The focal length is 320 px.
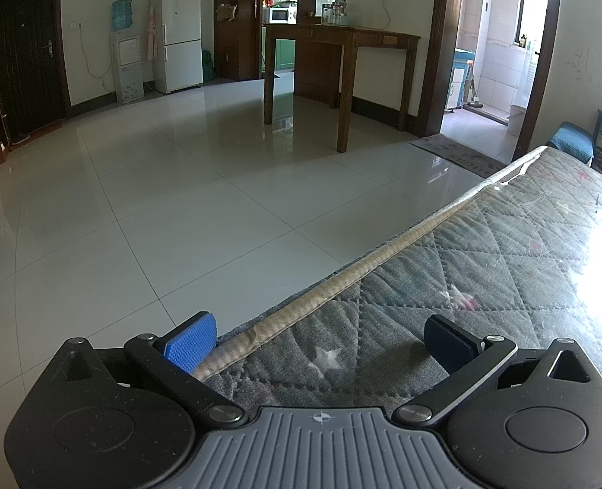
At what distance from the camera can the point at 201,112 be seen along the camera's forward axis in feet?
8.48

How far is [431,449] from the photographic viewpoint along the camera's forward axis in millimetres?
49

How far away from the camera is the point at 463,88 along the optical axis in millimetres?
2837

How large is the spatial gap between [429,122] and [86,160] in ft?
8.31

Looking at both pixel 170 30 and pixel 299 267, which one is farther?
pixel 170 30

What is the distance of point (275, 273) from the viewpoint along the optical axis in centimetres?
110.4

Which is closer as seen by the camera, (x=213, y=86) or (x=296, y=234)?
(x=296, y=234)

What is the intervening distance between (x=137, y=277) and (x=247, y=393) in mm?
1099

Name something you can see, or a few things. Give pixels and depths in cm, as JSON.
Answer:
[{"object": "wooden table", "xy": [346, 81], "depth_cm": 162.1}, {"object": "tiled floor", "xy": [146, 193], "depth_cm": 151.0}]

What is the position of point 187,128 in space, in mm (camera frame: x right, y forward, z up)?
(-885, 2267, 889)

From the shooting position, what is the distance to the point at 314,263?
3.750 feet

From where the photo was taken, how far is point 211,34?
3.59m

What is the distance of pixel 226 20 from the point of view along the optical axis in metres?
3.38

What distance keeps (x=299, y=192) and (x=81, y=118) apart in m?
3.07

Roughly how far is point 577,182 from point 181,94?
3.76 metres

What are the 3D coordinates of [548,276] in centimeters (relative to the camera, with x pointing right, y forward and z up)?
(17.5, 17.9, -2.3)

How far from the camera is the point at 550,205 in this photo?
0.841ft
